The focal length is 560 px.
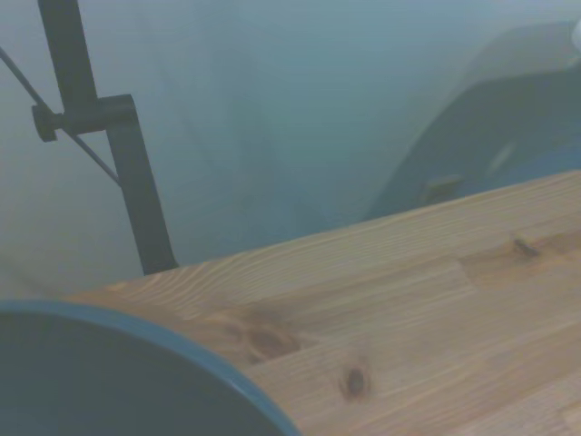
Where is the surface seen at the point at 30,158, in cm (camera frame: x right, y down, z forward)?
(-29.3, -7.1, 64.0)

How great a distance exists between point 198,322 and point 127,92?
1.122ft

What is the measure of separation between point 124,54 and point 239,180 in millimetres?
269

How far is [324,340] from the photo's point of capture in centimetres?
38.0

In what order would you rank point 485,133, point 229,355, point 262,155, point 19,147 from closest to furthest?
point 229,355 → point 19,147 → point 262,155 → point 485,133

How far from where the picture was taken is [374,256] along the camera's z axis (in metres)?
0.430

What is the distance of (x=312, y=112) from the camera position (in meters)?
0.757

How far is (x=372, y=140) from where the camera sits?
857 millimetres

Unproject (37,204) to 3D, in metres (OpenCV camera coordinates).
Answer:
(-0.311, -0.020, 0.697)

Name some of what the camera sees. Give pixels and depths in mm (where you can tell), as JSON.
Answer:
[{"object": "wooden tabletop", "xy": [408, 308], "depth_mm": 405}, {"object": "plate", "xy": [117, 381]}]

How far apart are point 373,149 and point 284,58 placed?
0.867 feet

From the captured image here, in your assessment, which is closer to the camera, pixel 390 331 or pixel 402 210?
pixel 390 331

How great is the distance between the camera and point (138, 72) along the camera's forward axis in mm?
604

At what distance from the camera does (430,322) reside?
15.79 inches

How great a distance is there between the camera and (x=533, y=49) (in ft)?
2.752

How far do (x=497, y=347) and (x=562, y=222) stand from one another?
15.1 centimetres

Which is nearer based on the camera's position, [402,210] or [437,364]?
[437,364]

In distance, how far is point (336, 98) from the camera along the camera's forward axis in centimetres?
75.5
